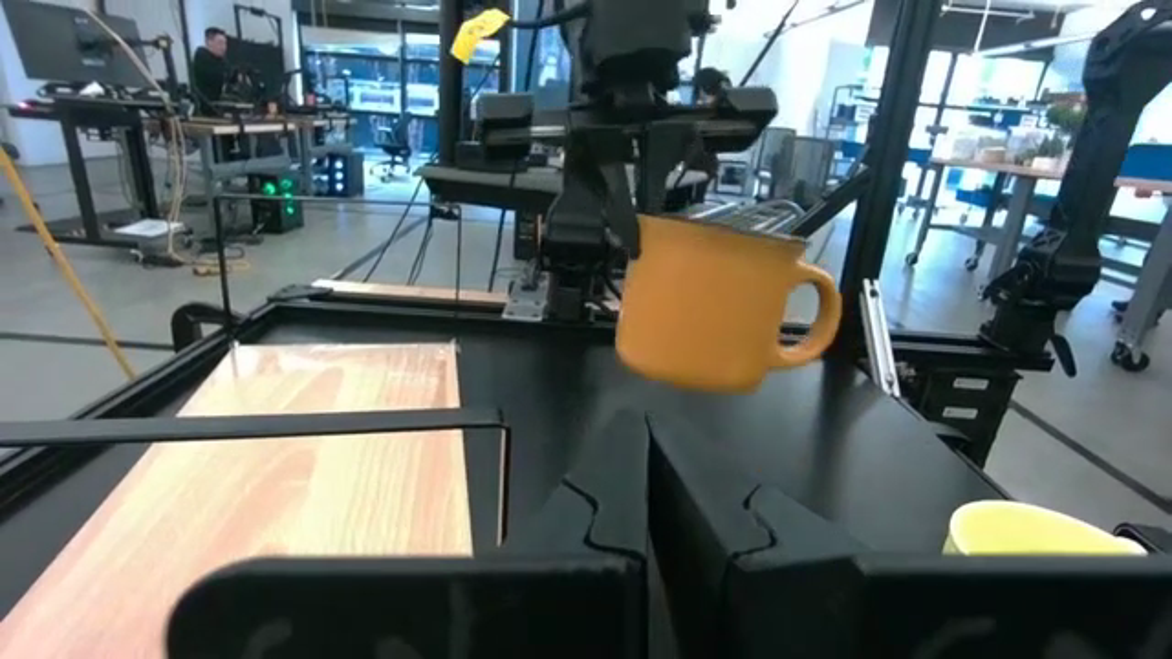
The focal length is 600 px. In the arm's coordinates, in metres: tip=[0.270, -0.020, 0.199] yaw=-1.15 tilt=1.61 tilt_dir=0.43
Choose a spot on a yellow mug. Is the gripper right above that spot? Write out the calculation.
Yellow mug: at (715, 275)
Spot straight below the gripper: below the image
Error right in the image ≈ 0.055 m
Error up in the image ≈ 0.212 m
Image right, in the arm's axes = (cos(yaw), sin(yaw)) = (cos(-1.15), sin(-1.15)) = (0.408, -0.913)
Image up, in the arm's axes = (-sin(yaw), cos(yaw)) = (0.913, 0.408)
Move = error right · image right + error up · image up = 0.055 · (0.408, -0.913) + 0.212 · (0.913, 0.408) = (0.216, 0.036) m
Target = tip + move = (0.270, -0.020) + (0.216, 0.036) = (0.486, 0.016) m
Distance to move = √(0.216² + 0.036²) = 0.219 m
Lined up (within 0.02 m)? 0.219 ≥ 0.02, so no
